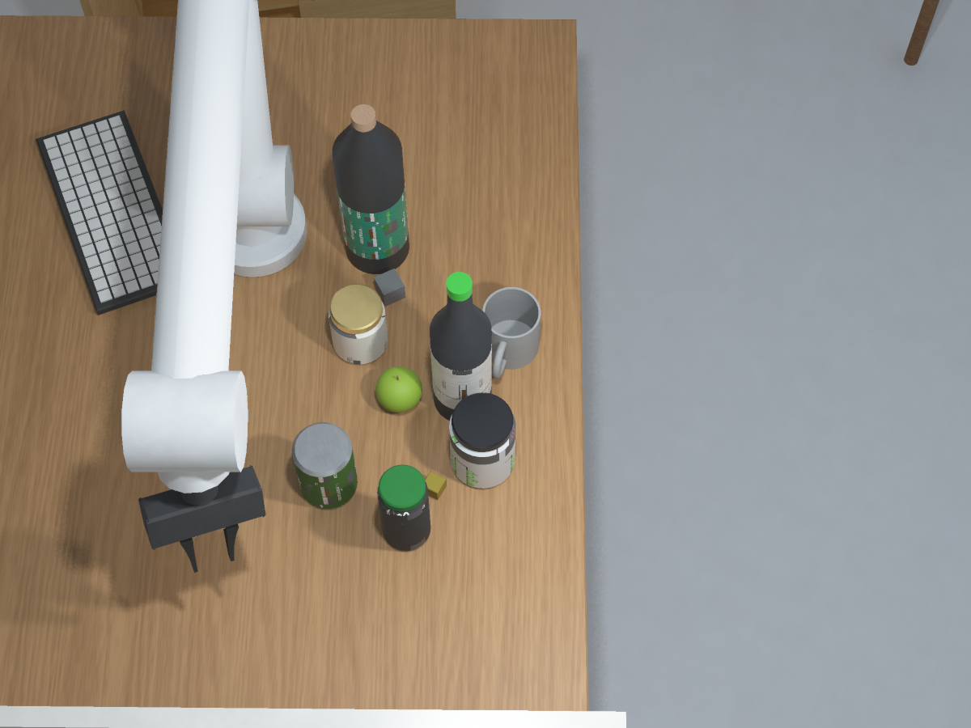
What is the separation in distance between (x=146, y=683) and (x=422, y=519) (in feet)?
1.278

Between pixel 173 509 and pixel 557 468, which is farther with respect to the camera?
pixel 557 468

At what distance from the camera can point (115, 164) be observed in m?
2.467

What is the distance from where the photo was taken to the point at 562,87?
2.547 m

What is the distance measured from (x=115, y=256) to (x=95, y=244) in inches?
1.35

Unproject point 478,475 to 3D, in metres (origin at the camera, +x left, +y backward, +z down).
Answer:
(0.009, -2.217, 0.140)

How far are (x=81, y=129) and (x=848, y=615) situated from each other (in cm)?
149.6

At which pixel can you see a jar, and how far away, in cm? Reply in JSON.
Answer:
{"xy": [358, 323], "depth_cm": 225.8}

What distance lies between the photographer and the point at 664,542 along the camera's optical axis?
3062mm

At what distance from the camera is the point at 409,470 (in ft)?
6.949

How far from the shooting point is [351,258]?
2397 mm

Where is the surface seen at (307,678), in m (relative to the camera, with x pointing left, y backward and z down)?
(0.216, -2.146, 0.382)

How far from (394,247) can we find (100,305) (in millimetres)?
401

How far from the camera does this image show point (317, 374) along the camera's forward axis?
2335 mm

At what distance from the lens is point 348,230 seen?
2.332m

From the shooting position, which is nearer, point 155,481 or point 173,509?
point 173,509

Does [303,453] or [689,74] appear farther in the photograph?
[689,74]

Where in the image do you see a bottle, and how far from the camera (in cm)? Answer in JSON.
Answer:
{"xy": [460, 347], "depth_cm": 212.6}

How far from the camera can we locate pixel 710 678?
9.682ft
